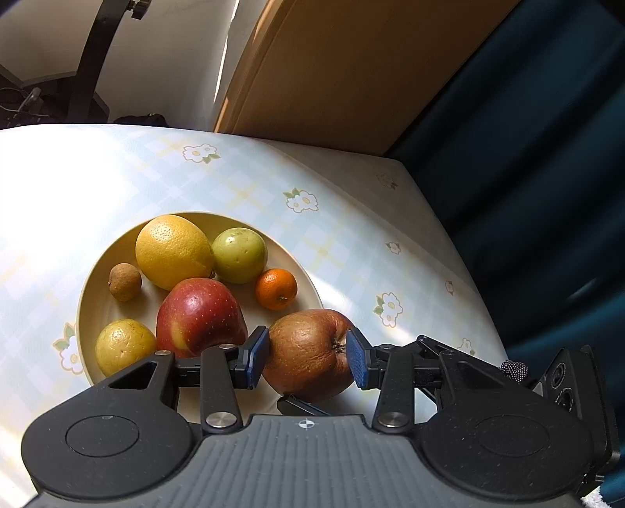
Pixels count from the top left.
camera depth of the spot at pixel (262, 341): 127mm.
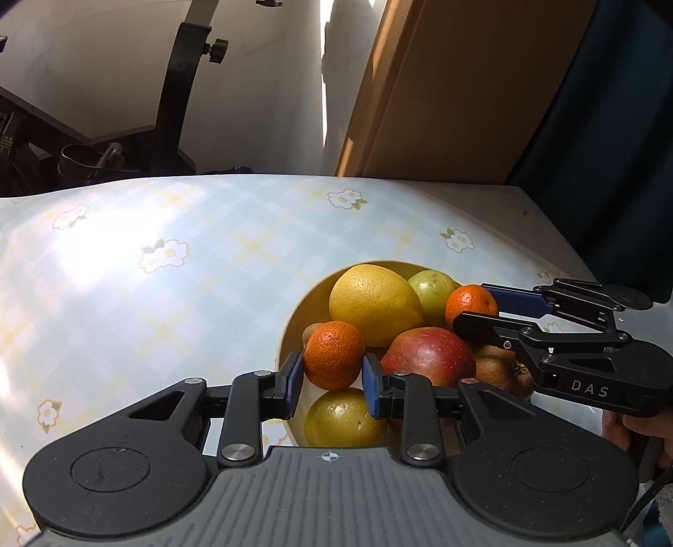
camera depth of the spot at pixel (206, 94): 733mm.
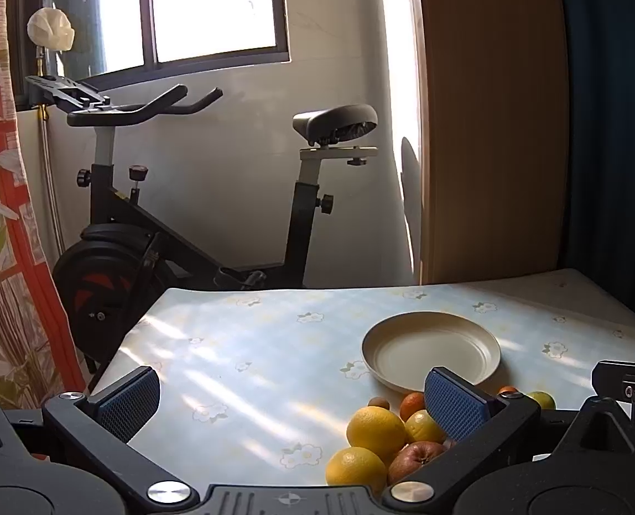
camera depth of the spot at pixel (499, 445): 70mm.
